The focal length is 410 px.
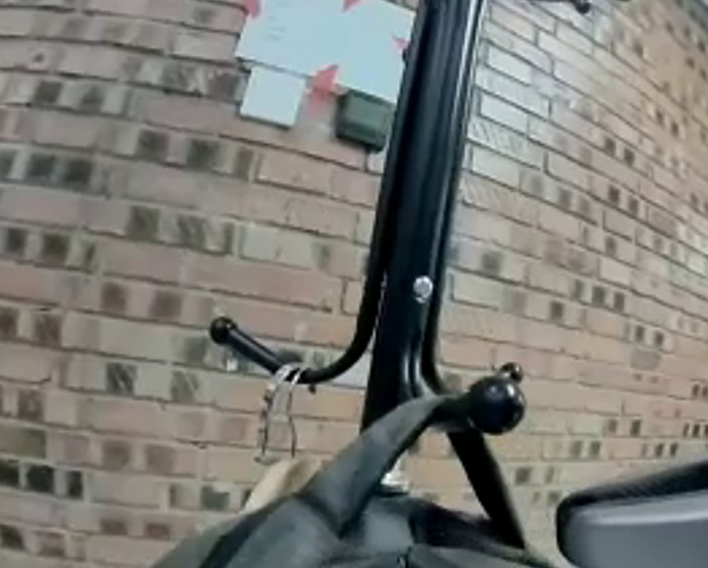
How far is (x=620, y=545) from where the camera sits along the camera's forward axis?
0.102 metres

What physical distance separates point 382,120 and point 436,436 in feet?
1.869

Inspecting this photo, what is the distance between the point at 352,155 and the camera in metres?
0.693

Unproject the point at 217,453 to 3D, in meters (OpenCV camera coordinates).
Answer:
(-0.224, 0.263, 0.604)

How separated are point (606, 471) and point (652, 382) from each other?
0.271m

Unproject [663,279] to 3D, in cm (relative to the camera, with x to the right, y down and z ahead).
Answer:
(80.2, -3.9, 89.9)

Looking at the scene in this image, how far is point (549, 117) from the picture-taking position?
0.815 m

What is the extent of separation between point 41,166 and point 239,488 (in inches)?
23.40

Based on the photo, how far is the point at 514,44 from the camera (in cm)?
80.1

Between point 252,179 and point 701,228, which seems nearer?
point 252,179

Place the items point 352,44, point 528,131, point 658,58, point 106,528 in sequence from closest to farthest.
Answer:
point 106,528
point 352,44
point 528,131
point 658,58

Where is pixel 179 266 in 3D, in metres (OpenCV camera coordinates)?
(-0.264, -0.031, 0.611)

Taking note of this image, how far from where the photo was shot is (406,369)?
254 millimetres

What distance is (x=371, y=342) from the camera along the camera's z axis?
0.269 meters

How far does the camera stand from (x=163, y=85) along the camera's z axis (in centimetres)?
61.7

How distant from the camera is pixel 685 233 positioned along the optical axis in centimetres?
93.8

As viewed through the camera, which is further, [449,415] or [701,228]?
[701,228]

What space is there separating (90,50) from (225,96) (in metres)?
0.241

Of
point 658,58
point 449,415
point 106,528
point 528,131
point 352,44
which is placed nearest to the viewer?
point 449,415

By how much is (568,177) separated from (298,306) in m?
0.637

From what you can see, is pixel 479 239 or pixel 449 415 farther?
pixel 479 239

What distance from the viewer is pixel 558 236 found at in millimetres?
802

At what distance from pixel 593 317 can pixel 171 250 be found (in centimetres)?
84.6
